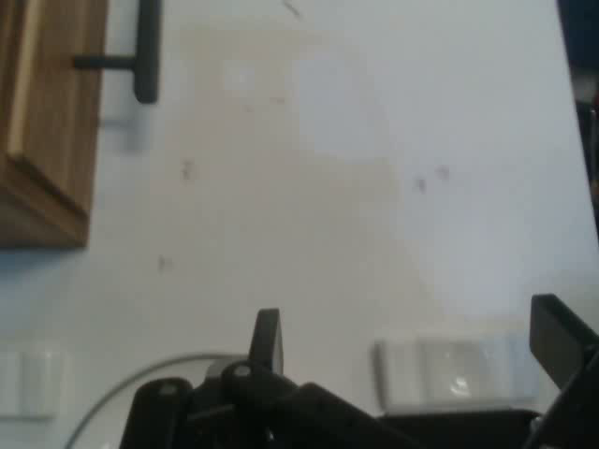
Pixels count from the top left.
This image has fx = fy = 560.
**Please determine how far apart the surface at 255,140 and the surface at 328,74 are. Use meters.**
0.083

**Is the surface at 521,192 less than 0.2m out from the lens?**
no

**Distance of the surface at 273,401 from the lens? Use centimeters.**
11.3

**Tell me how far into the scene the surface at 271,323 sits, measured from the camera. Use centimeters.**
16.2

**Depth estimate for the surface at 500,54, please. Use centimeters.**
46.7

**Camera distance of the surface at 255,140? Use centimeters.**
44.2

